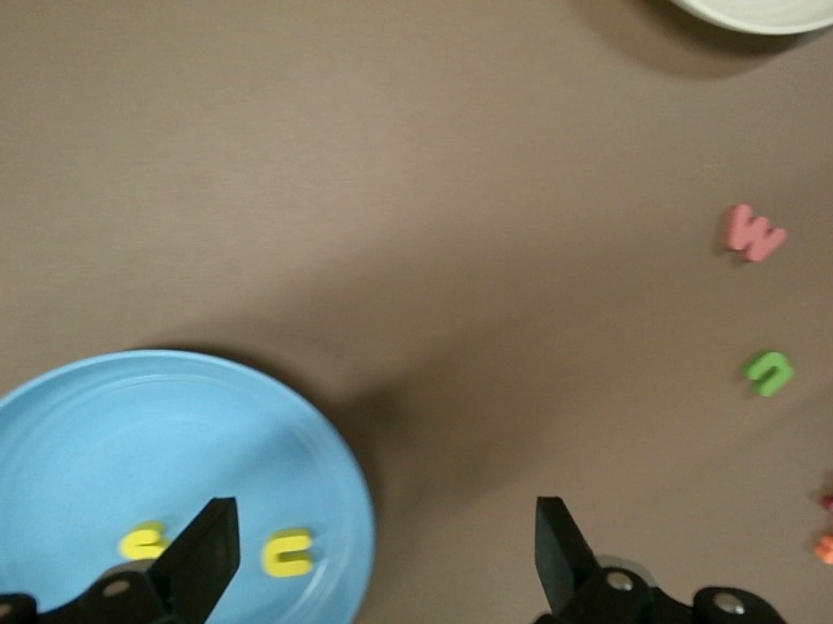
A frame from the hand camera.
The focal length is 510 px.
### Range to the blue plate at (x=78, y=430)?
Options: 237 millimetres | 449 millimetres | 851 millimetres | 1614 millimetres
237 millimetres

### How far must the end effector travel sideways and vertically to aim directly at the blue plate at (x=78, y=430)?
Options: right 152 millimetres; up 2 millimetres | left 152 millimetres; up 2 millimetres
left 152 millimetres; up 2 millimetres

